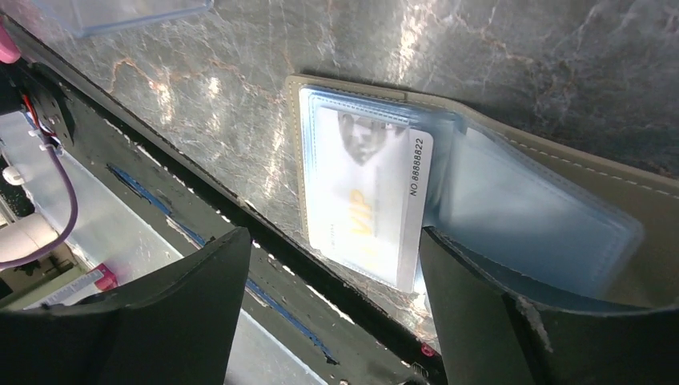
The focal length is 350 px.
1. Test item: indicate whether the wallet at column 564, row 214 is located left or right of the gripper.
right
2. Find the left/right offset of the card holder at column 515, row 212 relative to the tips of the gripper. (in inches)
right: 2.5
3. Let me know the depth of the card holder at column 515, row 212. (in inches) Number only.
4.8
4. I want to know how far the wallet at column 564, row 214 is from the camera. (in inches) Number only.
4.5
